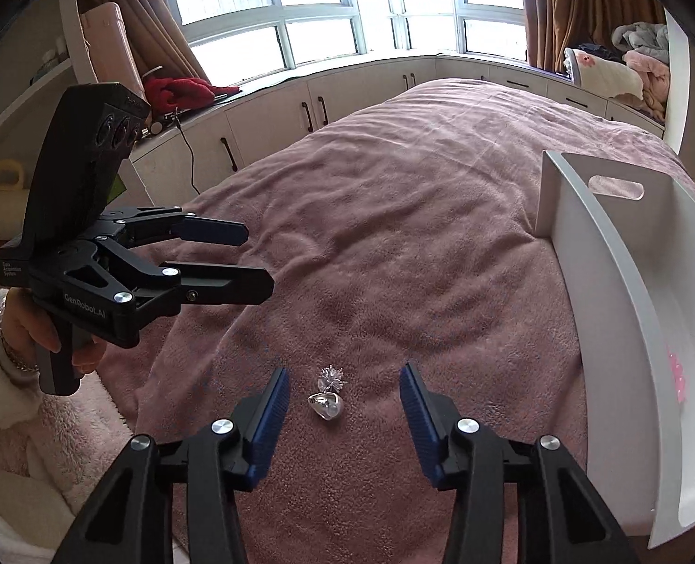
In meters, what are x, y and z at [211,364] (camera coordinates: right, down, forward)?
(-0.115, 0.069, 0.216)

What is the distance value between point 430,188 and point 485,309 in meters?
0.170

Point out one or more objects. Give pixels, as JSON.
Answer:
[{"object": "white tray", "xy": [627, 323]}]

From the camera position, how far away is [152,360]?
0.233m

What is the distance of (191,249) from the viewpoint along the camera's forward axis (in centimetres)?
31.5

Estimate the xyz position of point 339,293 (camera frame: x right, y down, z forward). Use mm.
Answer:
(-7, 9, 244)

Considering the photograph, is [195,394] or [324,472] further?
[195,394]

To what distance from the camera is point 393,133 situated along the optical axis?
0.431m

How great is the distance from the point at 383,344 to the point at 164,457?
165 mm

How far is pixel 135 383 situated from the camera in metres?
0.217

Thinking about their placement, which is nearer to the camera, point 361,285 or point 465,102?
point 361,285

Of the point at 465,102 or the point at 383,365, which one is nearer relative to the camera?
the point at 383,365

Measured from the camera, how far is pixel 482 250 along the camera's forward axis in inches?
9.55

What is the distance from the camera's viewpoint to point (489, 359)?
177mm

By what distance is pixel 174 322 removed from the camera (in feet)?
0.834

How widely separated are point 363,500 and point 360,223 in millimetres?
249

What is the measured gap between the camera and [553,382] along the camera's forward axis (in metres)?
0.152

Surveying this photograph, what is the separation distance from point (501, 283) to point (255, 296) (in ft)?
0.638
